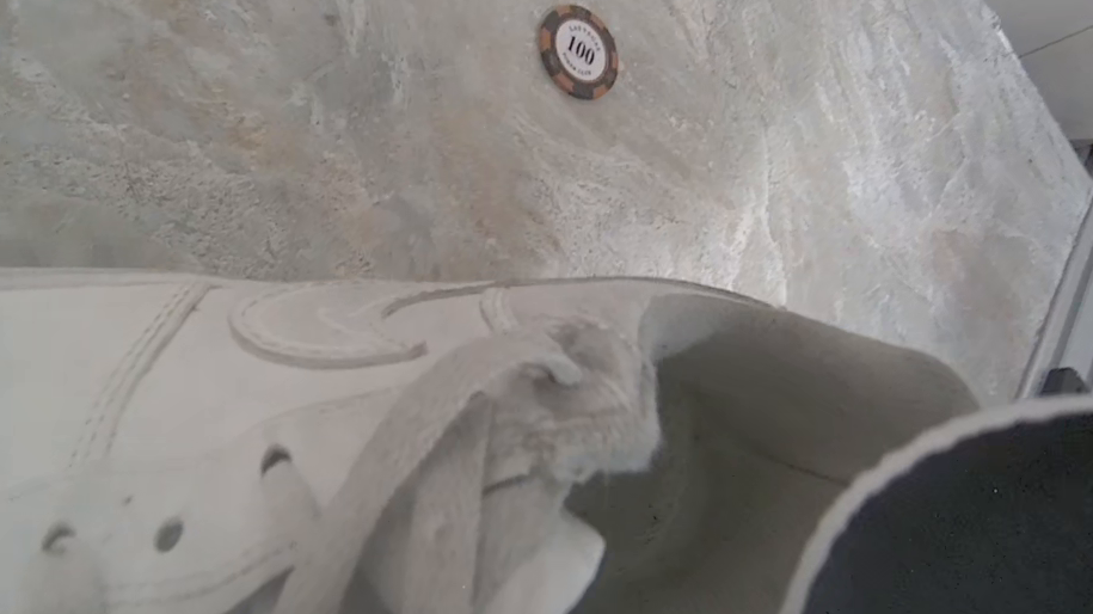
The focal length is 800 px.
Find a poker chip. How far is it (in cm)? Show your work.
Pixel: (577, 42)
Endpoints: (548, 14), (607, 89)
Size in pixels = sqrt((607 - 548)**2 + (89 - 14)**2) = 95 px
Actual size ~ 3.9 cm
Distance = focal length * actual size / size in pixels = 800 * 3.9 / 95 = 32.8 cm
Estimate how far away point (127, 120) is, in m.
0.241
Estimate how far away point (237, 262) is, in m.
0.248
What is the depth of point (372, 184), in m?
0.277
